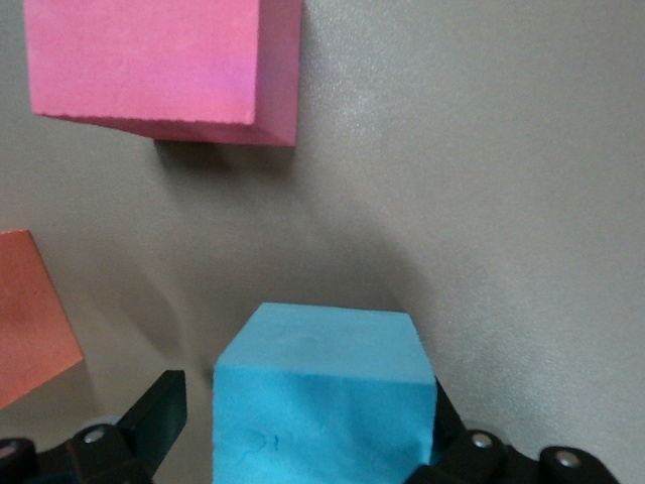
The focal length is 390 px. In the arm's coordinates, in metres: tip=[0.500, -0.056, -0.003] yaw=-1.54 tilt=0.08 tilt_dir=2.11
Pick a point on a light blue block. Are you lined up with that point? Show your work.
Light blue block: at (324, 393)
Where the gripper would land: (302, 388)
Error right in the picture ~ 0.014 m
Error up in the picture ~ 0.030 m
Picture right, in the arm's axes = (cos(yaw), sin(yaw)) = (cos(-1.54), sin(-1.54)) = (0.031, -1.000)
Picture up, in the arm's axes = (-sin(yaw), cos(yaw)) = (1.000, 0.031)
Move = error right * picture right + error up * picture up = 0.014 * (0.031, -1.000) + 0.030 * (1.000, 0.031) = (0.030, -0.013) m
New position = tip + move = (0.500, -0.056) + (0.030, -0.013) = (0.530, -0.069) m
Length of the move = sqrt(0.030**2 + (-0.013)**2) = 0.033 m
Lined up (within 0.02 m)? 0.033 >= 0.02, so no
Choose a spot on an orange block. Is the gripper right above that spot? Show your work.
Orange block: at (30, 317)
Where the gripper would land: (302, 388)
Error right in the picture ~ -0.108 m
Error up in the picture ~ 0.037 m
Picture right, in the arm's axes = (cos(yaw), sin(yaw)) = (cos(-1.54), sin(-1.54)) = (0.031, -1.000)
Picture up, in the arm's axes = (-sin(yaw), cos(yaw)) = (1.000, 0.031)
Move = error right * picture right + error up * picture up = -0.108 * (0.031, -1.000) + 0.037 * (1.000, 0.031) = (0.034, 0.109) m
New position = tip + move = (0.500, -0.056) + (0.034, 0.109) = (0.534, 0.053) m
Length of the move = sqrt(0.034**2 + 0.109**2) = 0.114 m
Lined up (within 0.02 m)? 0.114 >= 0.02, so no
